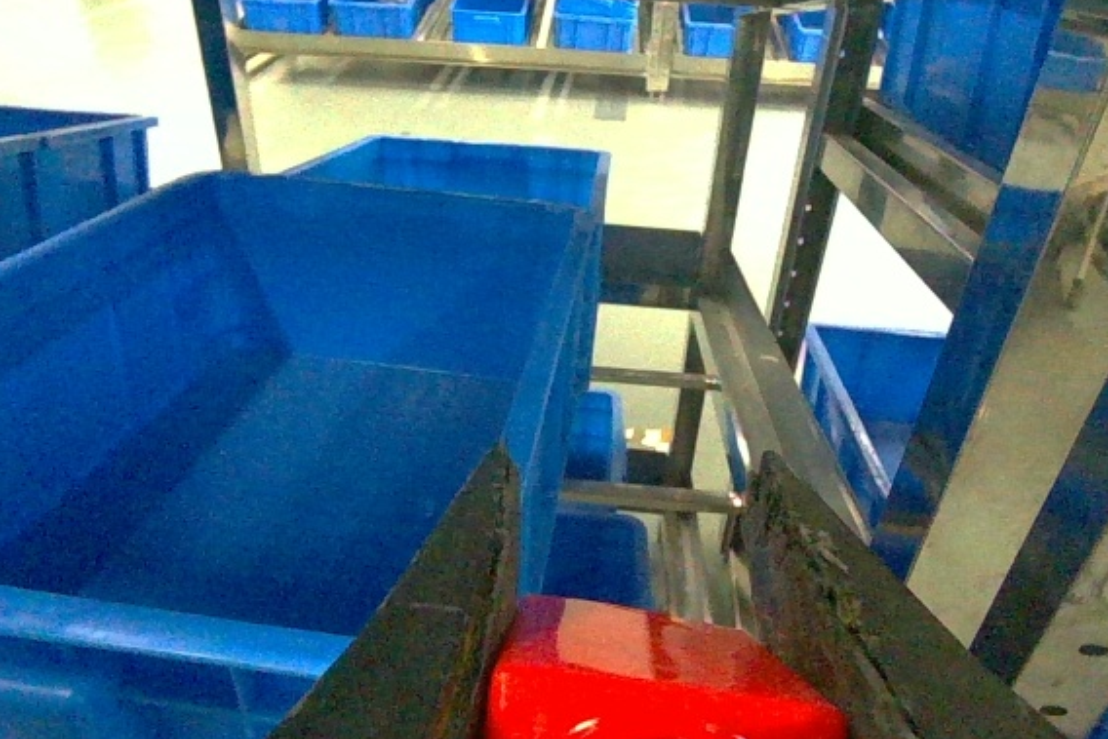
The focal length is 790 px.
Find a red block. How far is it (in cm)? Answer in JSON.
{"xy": [656, 675], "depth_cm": 7.2}
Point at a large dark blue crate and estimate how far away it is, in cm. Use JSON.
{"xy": [219, 396], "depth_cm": 62.5}
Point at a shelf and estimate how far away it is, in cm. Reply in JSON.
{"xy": [728, 160], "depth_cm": 97.3}
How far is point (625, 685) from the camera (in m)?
0.071
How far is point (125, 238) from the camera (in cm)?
53.7
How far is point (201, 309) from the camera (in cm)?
64.2
